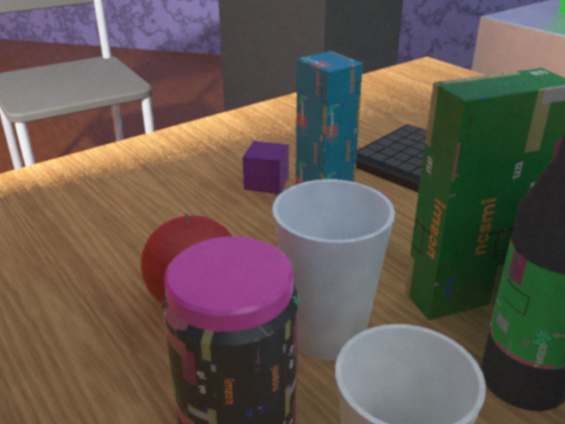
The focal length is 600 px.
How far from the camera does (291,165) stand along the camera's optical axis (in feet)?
2.371

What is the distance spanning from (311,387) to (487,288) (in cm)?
17.2

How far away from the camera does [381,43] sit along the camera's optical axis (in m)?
1.852

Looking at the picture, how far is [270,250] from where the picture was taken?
355 millimetres

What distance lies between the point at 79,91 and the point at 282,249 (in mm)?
1641

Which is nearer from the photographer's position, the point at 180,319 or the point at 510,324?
the point at 180,319

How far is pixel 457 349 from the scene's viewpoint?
0.330 m

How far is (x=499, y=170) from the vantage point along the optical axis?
43.0 cm

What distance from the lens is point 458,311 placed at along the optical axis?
0.493 metres

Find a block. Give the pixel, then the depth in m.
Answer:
[266,167], 0.650 m

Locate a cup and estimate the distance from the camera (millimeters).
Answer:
[332, 265], 391 millimeters

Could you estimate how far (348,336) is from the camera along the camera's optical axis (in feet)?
1.436

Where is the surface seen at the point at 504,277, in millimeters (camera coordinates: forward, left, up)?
(390, -144, -42)

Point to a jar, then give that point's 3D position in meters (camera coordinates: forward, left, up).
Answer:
(233,345), at (0.316, 0.026, -0.070)

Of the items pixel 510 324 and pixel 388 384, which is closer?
pixel 388 384

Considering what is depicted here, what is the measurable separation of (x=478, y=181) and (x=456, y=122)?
0.170ft

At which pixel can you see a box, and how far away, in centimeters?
(327,116), 49.6 centimeters

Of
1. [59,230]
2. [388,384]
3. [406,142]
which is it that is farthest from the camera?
[406,142]

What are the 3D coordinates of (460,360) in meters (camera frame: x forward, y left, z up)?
(0.329, -0.097, -0.081)

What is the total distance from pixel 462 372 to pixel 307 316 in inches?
5.03

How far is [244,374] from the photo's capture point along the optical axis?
32.9cm
